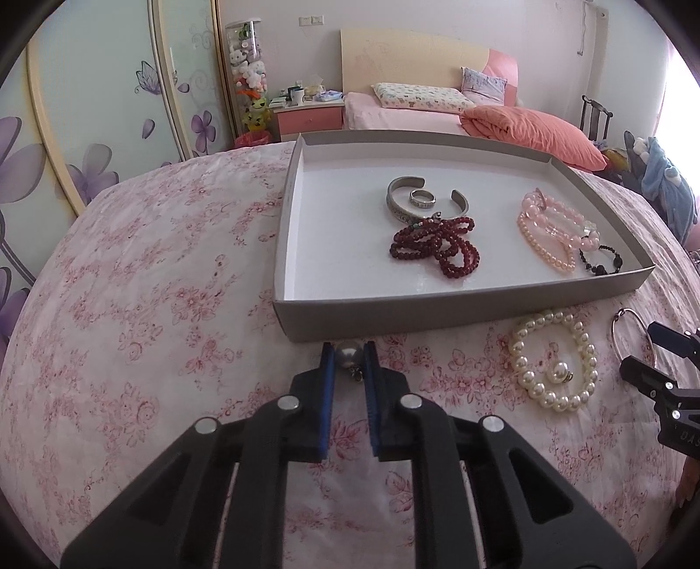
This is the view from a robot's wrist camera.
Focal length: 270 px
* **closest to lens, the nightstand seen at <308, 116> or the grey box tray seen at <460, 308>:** the grey box tray
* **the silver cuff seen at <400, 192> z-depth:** 22 cm
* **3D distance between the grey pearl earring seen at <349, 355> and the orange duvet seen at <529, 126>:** 127 cm
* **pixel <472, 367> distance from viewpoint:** 12 cm
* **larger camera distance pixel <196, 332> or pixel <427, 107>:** pixel <427, 107>
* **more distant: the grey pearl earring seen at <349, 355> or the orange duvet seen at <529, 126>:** the orange duvet
